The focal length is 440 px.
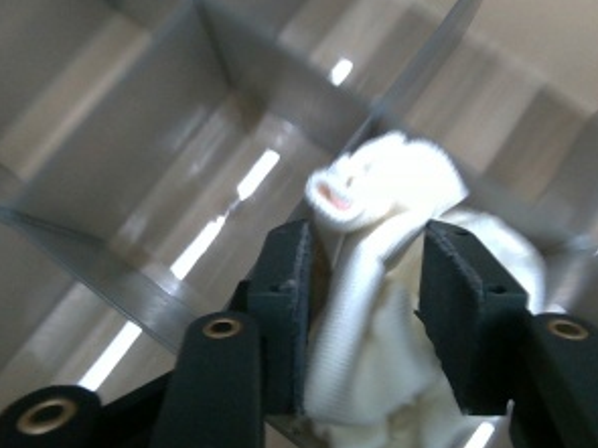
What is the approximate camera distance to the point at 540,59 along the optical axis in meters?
0.155

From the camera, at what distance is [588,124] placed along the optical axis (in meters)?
0.156

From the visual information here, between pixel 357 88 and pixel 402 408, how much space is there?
113 mm

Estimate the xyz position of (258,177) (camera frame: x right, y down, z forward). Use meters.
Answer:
(-0.014, -0.017, 0.161)

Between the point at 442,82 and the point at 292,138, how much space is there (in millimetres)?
61

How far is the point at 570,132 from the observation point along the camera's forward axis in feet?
0.516

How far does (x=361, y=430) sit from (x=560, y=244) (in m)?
0.068

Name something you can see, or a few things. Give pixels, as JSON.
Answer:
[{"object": "white ribbed cloth", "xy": [376, 278]}, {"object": "clear plastic box", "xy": [104, 177]}]

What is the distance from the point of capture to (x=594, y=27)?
0.132m

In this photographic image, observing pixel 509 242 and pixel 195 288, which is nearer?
pixel 509 242

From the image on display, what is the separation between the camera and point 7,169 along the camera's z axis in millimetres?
167

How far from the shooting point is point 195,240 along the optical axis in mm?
158

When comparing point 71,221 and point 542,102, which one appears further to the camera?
point 542,102

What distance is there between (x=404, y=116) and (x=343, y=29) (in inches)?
1.69

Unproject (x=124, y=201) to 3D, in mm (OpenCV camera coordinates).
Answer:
(-59, -8, 154)

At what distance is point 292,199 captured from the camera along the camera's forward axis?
6.23 inches

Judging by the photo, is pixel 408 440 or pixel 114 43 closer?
pixel 408 440

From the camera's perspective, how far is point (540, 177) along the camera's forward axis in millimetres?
155
